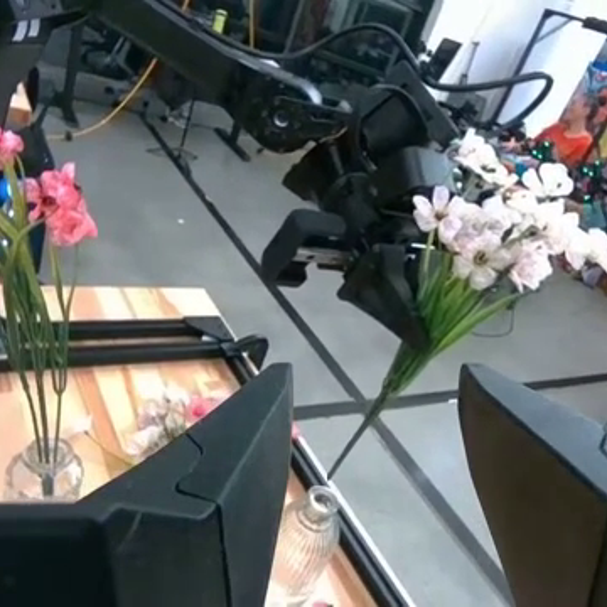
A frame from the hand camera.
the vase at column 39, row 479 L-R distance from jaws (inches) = 9 left
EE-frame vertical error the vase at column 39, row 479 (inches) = 9 down
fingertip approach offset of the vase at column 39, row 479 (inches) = 9
